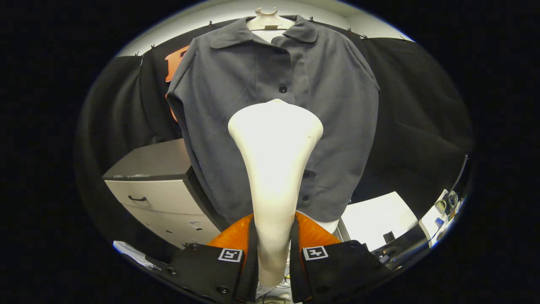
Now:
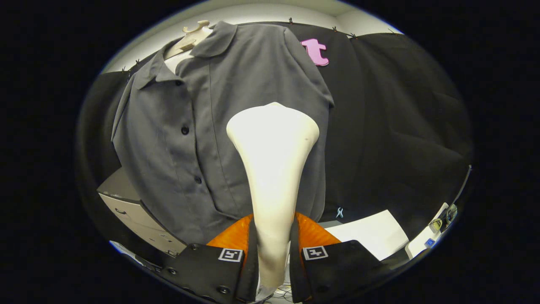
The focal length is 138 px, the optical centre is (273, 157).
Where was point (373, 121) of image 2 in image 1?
[381, 111]
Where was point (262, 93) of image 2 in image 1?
[342, 77]
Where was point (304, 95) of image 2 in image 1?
[366, 83]
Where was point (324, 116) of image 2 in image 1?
[376, 97]
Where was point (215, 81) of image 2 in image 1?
[310, 60]
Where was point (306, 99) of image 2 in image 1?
[367, 85]
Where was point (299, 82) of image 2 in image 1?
[363, 75]
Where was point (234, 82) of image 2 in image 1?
[324, 64]
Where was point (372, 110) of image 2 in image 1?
[380, 102]
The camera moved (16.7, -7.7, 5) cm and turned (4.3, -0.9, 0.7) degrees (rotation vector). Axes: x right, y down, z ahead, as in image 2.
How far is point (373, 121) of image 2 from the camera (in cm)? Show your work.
In image 1: (381, 111)
Lens distortion: too large to triangulate
Depth ≈ 78.6 cm
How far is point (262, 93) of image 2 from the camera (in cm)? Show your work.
In image 1: (342, 77)
Lens distortion: too large to triangulate
Depth ≈ 18.5 cm
